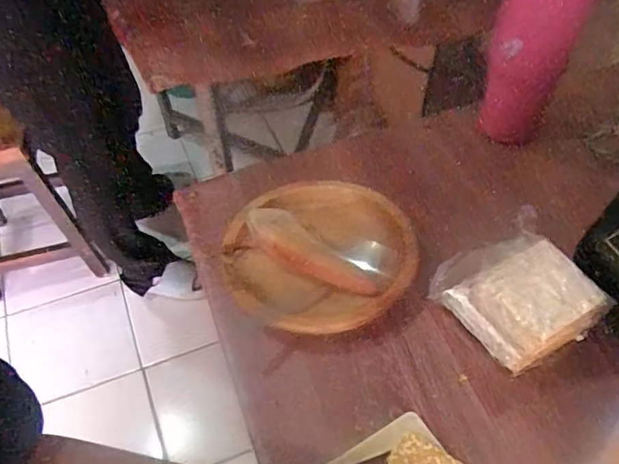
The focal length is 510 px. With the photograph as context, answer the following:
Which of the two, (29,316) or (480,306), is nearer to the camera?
(480,306)

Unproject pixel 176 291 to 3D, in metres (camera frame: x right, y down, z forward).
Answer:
(-0.366, 0.173, 1.411)

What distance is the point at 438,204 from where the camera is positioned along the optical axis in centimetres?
76.1

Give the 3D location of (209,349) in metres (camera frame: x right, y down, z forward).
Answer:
(-0.261, 0.315, 1.309)

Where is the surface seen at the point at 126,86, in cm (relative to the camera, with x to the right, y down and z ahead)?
(-34.1, -26.5, 101.8)

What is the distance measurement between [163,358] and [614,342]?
3.664 ft

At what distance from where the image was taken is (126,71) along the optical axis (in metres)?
0.953

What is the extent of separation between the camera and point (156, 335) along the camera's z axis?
134.3 cm

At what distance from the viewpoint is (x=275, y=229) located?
1.712 ft

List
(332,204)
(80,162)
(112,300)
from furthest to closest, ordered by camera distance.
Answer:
(112,300)
(80,162)
(332,204)

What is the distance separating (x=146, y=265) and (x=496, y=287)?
48.25 inches

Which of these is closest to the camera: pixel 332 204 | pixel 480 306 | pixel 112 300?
pixel 480 306

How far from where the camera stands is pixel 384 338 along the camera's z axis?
457 mm

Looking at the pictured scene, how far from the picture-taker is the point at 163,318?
4.523ft

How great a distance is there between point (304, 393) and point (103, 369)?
3.321 ft

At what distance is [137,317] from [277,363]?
1.021 metres

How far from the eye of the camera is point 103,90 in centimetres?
103.3

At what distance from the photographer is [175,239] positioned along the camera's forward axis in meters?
1.511

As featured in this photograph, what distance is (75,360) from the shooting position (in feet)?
4.330

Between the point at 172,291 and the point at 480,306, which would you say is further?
the point at 172,291

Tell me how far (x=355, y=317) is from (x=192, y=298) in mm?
1024

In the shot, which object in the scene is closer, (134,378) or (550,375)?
(550,375)

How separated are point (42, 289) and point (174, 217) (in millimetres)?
433
